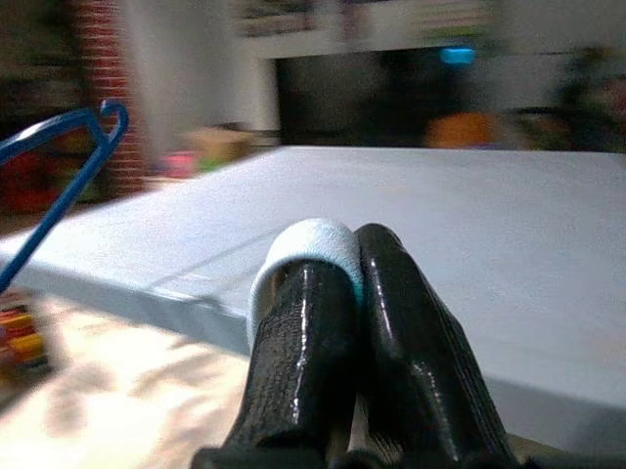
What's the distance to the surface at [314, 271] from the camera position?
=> 0.068 m.
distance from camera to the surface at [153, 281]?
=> Roughly 0.327 m.
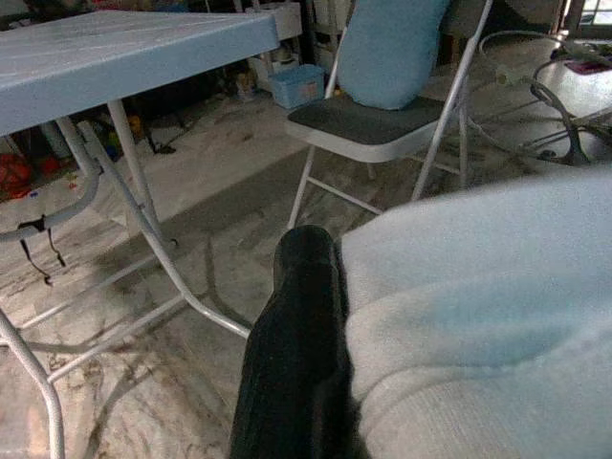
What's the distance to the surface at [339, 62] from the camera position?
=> 1.077 m.
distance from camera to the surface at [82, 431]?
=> Roughly 0.851 m.
